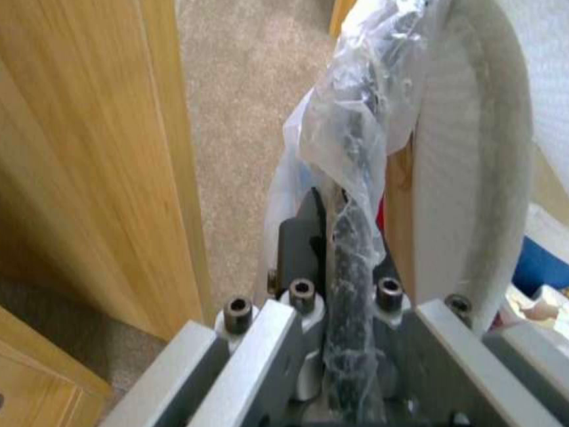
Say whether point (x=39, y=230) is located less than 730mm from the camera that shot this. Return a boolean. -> true
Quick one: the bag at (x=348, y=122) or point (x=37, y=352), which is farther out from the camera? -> point (x=37, y=352)
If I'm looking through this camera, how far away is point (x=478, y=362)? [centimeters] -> around 7.0cm
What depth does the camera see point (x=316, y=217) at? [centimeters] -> around 12.6cm
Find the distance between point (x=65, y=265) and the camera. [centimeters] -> around 37.6cm
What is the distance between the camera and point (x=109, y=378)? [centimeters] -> around 46.3cm
